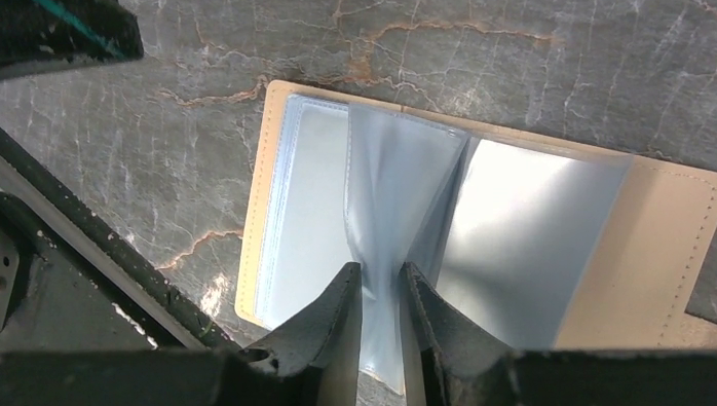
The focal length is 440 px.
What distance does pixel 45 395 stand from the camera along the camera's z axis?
32 mm

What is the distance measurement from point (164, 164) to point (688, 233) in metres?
0.21

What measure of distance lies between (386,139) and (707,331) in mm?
115

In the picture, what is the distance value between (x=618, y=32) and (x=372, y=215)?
95 millimetres

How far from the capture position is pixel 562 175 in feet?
0.45

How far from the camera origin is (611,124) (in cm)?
13.1

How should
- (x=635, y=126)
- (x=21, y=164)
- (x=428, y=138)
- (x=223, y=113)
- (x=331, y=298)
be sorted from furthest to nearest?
(x=21, y=164) → (x=223, y=113) → (x=428, y=138) → (x=635, y=126) → (x=331, y=298)

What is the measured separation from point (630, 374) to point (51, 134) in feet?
0.99

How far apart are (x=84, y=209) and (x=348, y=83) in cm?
19.5

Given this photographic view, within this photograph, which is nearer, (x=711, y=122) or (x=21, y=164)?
(x=711, y=122)

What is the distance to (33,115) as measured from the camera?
0.27 m

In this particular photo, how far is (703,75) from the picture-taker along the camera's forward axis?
0.12 metres

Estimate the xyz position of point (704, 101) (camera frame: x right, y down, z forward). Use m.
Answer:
(0.097, -0.029, 0.120)

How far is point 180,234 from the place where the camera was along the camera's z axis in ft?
0.72

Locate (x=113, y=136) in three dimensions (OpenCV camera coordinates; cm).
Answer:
(-12.5, -3.4, 23.5)

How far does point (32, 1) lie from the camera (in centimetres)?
11.0

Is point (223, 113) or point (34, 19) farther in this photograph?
point (223, 113)

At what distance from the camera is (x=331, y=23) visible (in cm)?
17.2

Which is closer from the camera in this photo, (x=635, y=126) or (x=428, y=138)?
(x=635, y=126)

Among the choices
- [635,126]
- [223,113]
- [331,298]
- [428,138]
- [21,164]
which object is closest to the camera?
[331,298]

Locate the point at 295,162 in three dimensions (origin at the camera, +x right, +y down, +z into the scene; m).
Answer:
(-0.024, -0.015, 0.175)

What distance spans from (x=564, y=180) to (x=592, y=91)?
0.03m

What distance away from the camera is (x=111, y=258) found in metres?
0.26
